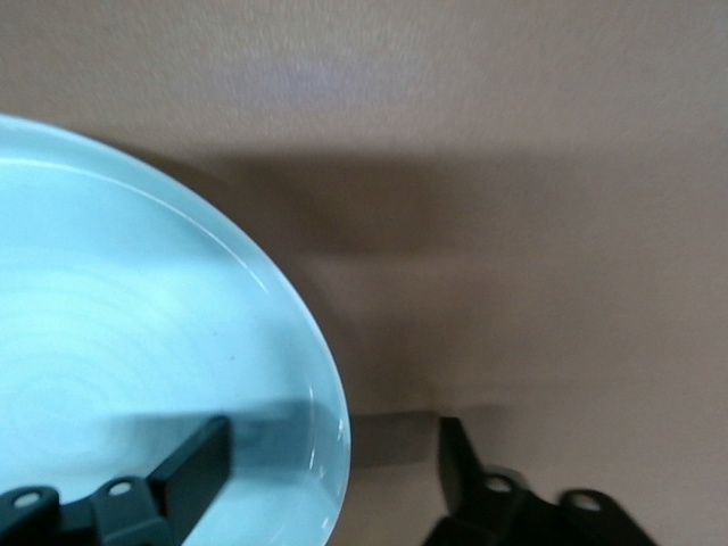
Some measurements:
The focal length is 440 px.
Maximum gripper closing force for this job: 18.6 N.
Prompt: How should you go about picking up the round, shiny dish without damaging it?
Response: Grip it gently by the rim and keep it level, since it could chip or slip.

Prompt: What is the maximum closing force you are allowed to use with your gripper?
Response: The maximum closing force is 18.6 N.

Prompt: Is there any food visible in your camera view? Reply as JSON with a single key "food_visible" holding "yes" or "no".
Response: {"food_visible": "no"}

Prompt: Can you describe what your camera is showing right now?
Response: A light blue plate sits on a plain brownish surface at the left, with two black gripper fingers at the bottom and soft shadows cast to the right of the plate.

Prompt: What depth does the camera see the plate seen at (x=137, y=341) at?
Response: 14.0 centimetres

